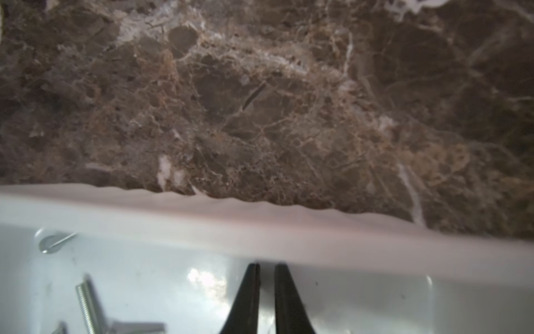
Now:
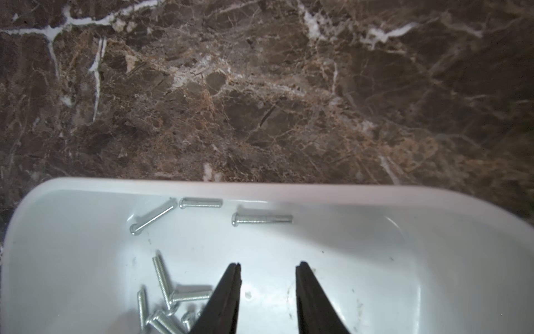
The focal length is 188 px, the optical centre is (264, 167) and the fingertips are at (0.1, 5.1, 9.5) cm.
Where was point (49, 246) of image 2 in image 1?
out of view
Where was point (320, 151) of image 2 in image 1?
[323, 152]
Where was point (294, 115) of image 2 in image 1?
[291, 99]
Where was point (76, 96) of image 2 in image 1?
out of view
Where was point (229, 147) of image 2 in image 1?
[198, 135]
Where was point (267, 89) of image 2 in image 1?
[256, 58]
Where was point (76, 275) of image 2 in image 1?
out of view
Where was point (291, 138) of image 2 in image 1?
[284, 131]
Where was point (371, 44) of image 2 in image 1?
[399, 13]
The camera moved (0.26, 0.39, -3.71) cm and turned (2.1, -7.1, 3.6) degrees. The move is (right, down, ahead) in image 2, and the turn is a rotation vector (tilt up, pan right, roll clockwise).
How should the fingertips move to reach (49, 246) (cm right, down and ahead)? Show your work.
Same point in image 1: out of view, so can't triangulate
Estimated depth ≈ 11.0 cm
Right of the camera ≈ -12.7 cm
Down from the camera ≈ 4.3 cm
From the fingertips = (right, down, depth) - fingertips = (-12.7, 4.3, 11.0) - (0.1, 5.1, 9.5) = (-12.8, -0.8, 1.5) cm
Would closing now pinch that exact spot? no
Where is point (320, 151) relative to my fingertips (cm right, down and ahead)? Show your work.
Same point in image 1: (323, 152)
Lens distortion: small
Without the rotation = (323, 152) rotated by (-2.1, 7.1, -3.6) degrees = (349, 154)
Shift in x = 349 - 320 = 29 px
Pixels from centre = 349 - 264 = 85 px
Depth = (focal length × move right - pixels from centre × move ahead) / shift = (188 × 0.26 - 85 × (-3.71)) / 29 = (48.88 - (-315.35)) / 29 = 364.23 / 29 = 12.6 cm
Right of the camera = (x - centre x) × depth / focal length = (320 - 264) × 12.6 / 188 = 3.8 cm
Down from the camera = (y - centre y) × depth / focal length = (151 - 167) × 12.6 / 188 = -1.1 cm
From the fingertips = (right, down, depth) - fingertips = (3.8, -1.1, 12.6) - (0.1, 5.1, 9.5) = (3.7, -6.2, 3.1) cm
Would closing now pinch that exact spot? no
